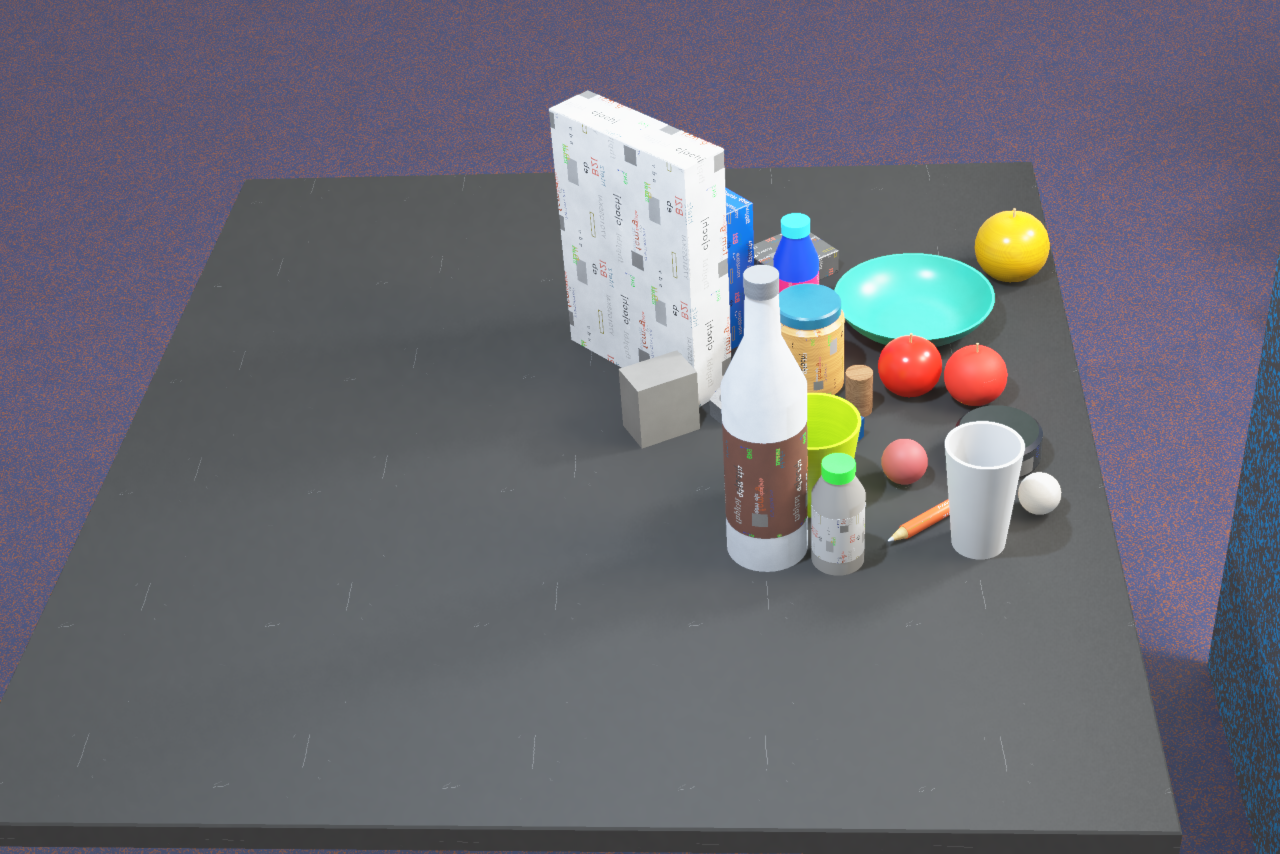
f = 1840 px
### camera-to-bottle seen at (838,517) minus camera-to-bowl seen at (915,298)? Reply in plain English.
My estimate is -0.40 metres.

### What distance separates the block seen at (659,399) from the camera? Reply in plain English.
Its depth is about 1.84 metres.

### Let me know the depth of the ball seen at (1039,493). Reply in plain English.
The depth is 1.72 metres.

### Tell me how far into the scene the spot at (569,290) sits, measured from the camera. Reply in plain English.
It's about 1.99 metres away.

